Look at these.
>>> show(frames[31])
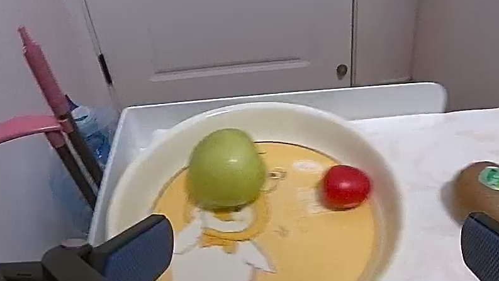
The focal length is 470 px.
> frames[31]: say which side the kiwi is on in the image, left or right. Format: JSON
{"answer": "right"}
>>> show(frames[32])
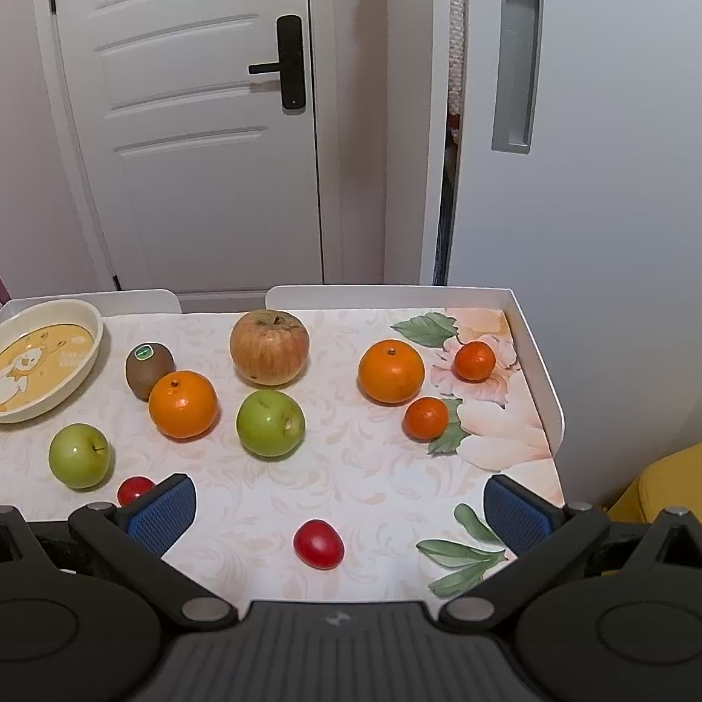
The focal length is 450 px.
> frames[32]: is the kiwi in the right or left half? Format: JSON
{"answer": "left"}
